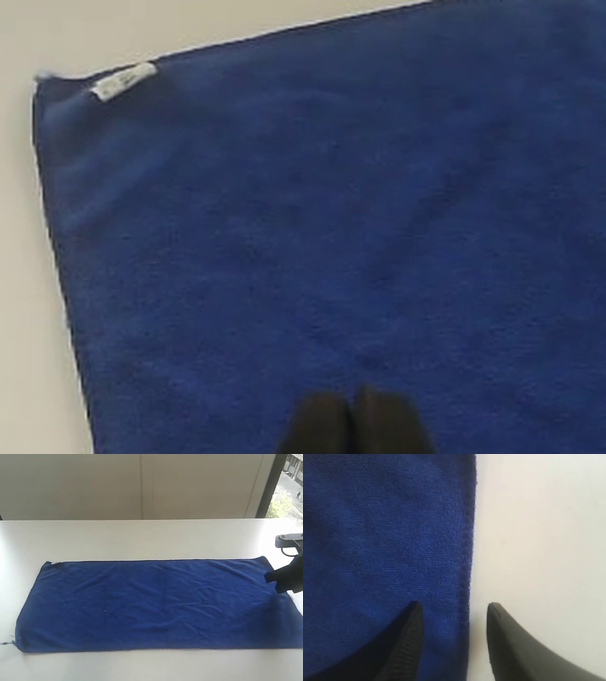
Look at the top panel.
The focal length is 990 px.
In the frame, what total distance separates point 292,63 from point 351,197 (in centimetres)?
6.9

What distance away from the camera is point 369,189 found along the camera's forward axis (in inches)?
15.71

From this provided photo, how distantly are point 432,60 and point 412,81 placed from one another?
0.01m

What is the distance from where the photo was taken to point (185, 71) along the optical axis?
1.394ft

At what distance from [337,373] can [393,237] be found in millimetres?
60

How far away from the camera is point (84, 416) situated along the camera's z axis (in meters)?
0.36

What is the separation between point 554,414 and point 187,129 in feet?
0.60

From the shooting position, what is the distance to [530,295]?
0.38 metres

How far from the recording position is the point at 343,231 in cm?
39.1

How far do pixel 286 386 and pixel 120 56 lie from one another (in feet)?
0.55

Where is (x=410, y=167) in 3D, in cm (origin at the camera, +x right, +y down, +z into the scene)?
(4.4, -2.4, 40.3)

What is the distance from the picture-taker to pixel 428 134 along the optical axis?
410 millimetres

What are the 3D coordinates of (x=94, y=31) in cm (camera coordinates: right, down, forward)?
(-9.2, -8.6, 44.1)

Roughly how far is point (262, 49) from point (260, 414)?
0.16 metres

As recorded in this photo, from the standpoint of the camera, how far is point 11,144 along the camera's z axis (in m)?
0.41

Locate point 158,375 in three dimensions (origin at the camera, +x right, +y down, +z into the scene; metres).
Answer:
(-0.052, 0.053, 0.362)

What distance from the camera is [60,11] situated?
1.464 ft

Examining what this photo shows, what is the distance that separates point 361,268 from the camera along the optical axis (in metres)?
0.38
